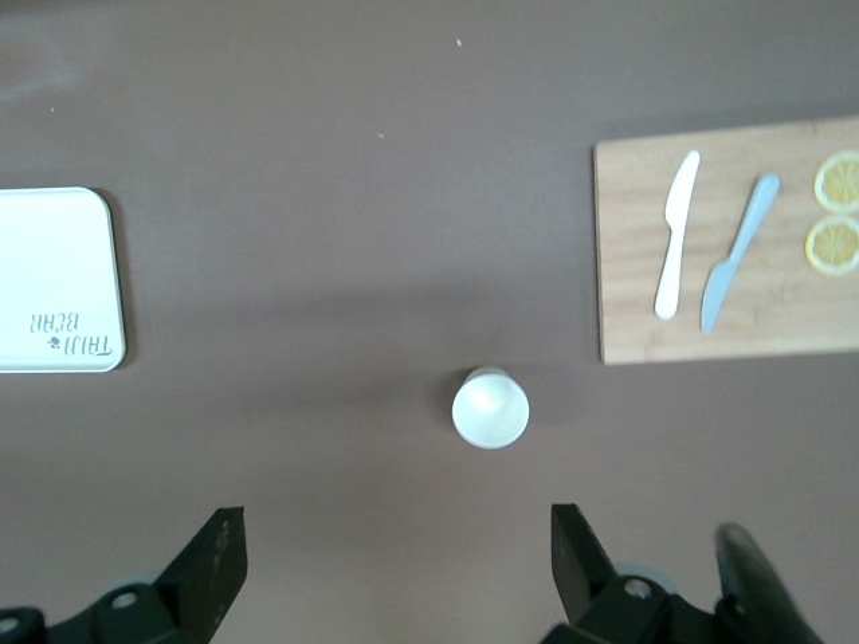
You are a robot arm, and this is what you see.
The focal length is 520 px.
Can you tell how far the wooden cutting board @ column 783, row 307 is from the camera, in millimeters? 549
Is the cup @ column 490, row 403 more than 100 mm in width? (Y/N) N
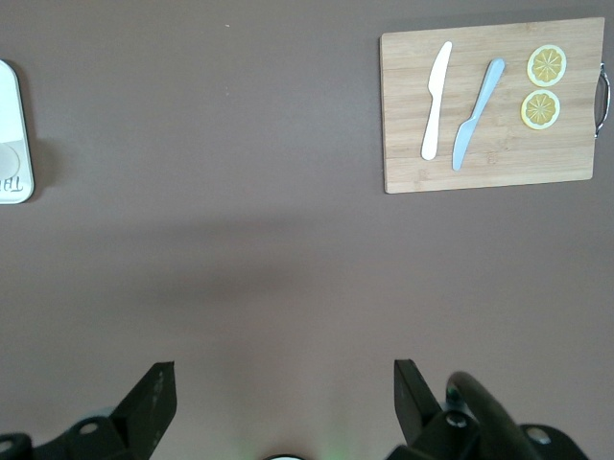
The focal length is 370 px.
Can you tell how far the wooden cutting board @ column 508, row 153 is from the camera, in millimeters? 575
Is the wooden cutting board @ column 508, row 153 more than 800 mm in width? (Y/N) N
